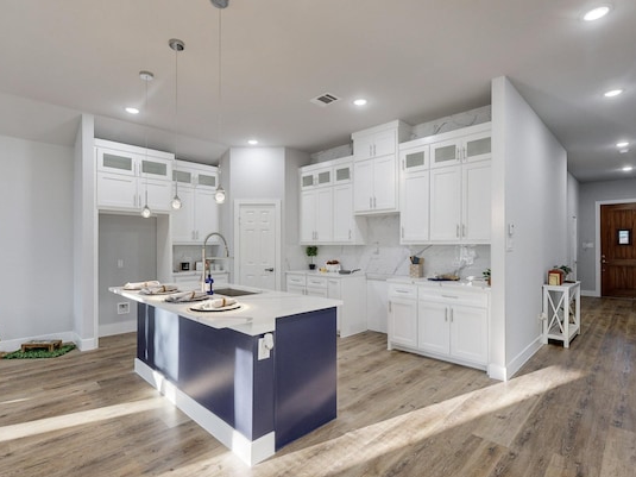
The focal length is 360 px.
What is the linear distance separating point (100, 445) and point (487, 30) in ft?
13.3

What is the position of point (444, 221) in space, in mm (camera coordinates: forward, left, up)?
(4276, -1477, 193)

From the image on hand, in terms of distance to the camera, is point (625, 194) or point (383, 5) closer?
point (383, 5)

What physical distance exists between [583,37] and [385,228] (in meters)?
3.14

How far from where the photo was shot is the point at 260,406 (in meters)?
2.22

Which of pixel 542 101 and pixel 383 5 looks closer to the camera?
pixel 383 5

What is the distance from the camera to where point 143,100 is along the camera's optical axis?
13.3 ft

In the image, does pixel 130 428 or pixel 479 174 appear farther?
pixel 479 174

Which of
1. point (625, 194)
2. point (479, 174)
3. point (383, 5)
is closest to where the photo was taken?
point (383, 5)

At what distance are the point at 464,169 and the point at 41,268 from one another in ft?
17.9

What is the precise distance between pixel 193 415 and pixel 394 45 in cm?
335

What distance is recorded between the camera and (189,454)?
89.4 inches

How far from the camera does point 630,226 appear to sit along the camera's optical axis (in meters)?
8.59

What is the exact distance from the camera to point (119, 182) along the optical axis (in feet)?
15.7

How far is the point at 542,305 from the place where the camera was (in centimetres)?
479

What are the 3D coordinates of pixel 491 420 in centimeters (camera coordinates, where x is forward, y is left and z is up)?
(274, -131, -138)

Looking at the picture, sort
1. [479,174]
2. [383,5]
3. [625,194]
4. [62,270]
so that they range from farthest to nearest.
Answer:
1. [625,194]
2. [62,270]
3. [479,174]
4. [383,5]

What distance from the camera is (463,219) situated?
4.11 meters

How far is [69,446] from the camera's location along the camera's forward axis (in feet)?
7.74

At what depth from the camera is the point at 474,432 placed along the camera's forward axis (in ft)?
8.43

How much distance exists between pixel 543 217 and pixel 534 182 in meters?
0.66

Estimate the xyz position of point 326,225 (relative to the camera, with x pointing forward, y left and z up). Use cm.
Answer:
(574, -13, 21)

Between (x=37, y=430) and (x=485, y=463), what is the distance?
310cm
